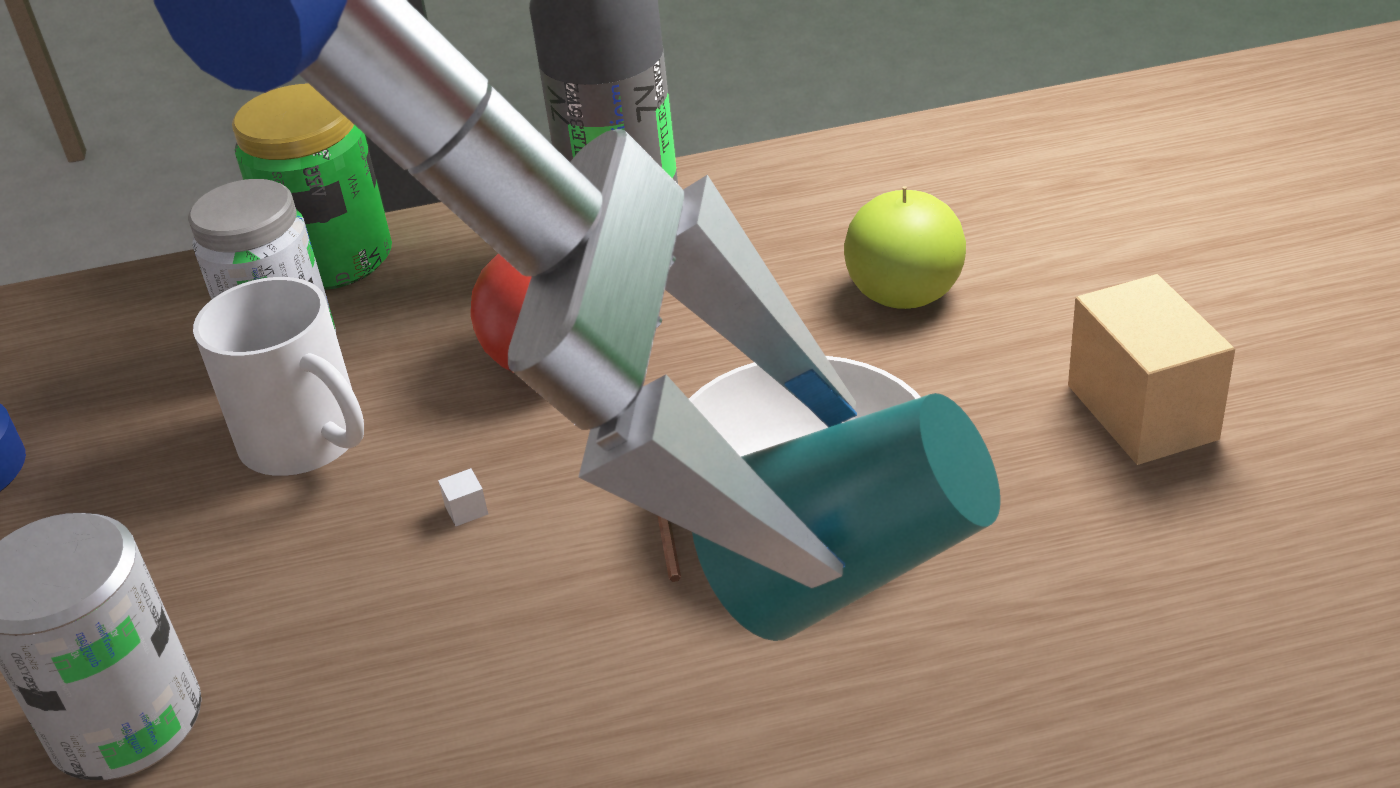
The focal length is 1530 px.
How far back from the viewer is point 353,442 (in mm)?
852

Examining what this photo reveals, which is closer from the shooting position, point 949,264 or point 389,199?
point 949,264

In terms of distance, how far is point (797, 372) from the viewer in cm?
63.4

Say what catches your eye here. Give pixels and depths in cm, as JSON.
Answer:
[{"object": "jar", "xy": [318, 177], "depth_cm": 96.8}, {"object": "box", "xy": [1149, 368], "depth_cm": 78.9}]

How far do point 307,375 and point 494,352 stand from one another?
0.111 meters

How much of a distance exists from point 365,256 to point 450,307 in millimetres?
73

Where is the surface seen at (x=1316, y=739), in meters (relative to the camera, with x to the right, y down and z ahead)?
(0.274, 0.153, 0.681)

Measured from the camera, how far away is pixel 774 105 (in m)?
2.927

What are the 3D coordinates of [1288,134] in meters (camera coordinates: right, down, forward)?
(0.412, -0.182, 1.073)

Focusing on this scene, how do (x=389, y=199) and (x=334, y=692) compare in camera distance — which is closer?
(x=334, y=692)

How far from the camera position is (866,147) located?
3.635 feet

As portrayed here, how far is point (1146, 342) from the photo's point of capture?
805 millimetres

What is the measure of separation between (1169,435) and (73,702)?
55.9 centimetres

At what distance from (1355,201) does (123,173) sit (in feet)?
8.162

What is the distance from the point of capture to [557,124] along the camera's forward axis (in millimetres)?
931

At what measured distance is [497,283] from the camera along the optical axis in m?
0.888

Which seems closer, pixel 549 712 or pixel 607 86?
pixel 549 712

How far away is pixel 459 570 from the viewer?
31.85 inches
